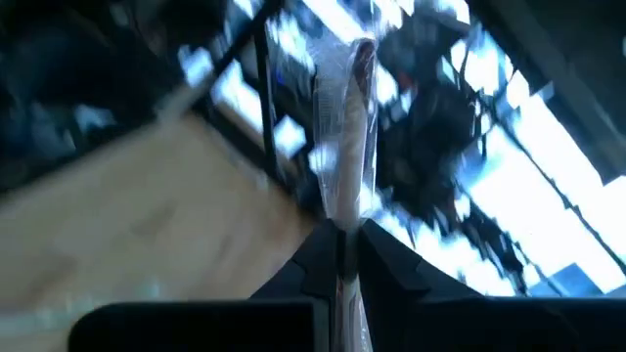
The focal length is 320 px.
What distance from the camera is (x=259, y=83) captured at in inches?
26.99

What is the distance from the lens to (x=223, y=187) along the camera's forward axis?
592 mm

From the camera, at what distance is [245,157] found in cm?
71.7

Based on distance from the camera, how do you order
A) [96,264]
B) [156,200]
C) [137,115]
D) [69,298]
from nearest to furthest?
[69,298], [96,264], [156,200], [137,115]

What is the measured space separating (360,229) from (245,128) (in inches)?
28.48

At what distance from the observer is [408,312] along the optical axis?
5.7 cm

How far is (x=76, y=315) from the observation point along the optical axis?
0.977 feet

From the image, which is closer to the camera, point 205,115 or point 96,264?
point 96,264

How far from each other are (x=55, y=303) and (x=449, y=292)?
1.217 ft

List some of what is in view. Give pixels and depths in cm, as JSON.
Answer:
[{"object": "wrapped toothbrush", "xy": [343, 147], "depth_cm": 9.8}]

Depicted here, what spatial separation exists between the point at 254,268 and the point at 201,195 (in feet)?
0.50

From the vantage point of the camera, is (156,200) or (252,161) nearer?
(156,200)

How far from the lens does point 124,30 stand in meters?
0.66

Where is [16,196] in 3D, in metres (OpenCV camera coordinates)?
(-0.318, 0.022, 0.327)

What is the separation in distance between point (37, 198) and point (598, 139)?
12.948 ft

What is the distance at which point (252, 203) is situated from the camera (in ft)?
2.05

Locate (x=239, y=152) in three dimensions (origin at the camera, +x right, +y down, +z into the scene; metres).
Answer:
(-0.181, -0.053, 0.712)

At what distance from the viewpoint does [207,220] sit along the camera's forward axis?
507 mm
